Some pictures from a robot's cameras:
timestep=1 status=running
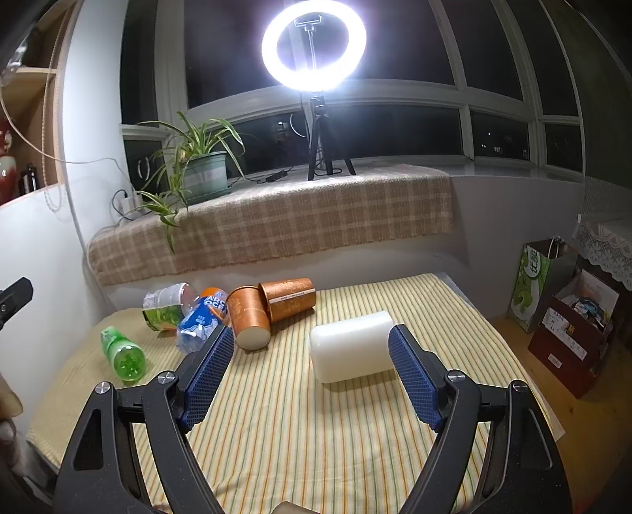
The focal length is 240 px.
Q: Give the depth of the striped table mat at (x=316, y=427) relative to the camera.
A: roughly 21.7 cm
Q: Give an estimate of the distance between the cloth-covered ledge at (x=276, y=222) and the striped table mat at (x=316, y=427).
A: roughly 35.9 cm
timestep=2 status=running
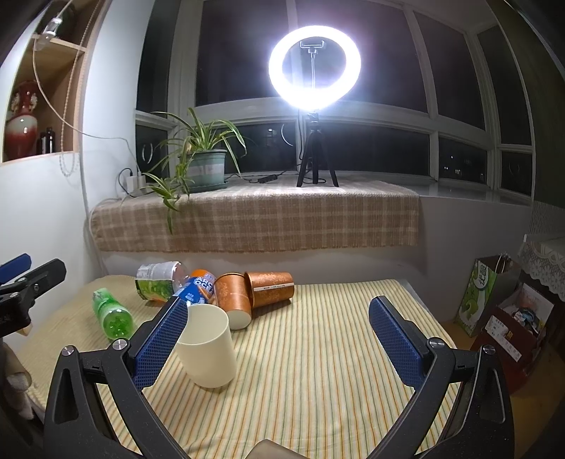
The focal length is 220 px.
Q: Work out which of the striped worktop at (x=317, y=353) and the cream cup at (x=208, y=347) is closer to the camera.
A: the cream cup
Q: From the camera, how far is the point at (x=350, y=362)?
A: roughly 25.6 cm
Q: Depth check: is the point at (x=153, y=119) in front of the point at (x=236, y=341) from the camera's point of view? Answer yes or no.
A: no
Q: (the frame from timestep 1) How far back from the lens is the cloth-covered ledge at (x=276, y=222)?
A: roughly 46.0 cm
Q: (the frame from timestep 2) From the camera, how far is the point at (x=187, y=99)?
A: roughly 103.2 cm
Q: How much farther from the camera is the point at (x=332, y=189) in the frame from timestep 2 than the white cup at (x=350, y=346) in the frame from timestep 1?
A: 24.4 cm
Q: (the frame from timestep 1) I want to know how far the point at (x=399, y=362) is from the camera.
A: roughly 10.0 cm
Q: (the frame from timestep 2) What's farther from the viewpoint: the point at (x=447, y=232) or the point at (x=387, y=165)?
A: the point at (x=387, y=165)
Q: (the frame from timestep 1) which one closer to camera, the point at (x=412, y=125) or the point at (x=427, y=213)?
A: the point at (x=427, y=213)
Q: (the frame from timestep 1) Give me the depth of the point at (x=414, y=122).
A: roughly 106.6 cm
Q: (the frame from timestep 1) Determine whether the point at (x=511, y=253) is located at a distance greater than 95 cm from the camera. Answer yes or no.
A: no
